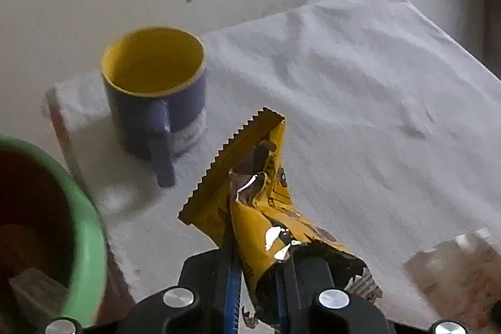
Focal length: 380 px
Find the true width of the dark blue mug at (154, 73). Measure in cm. Roughly 7.5 cm
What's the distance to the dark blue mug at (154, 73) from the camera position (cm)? Roughly 32.2 cm
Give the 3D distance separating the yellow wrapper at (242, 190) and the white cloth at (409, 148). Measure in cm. Roughly 30.1 cm
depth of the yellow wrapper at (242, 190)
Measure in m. Roughly 0.109 m
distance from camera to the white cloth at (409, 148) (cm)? Roughly 36.3 cm
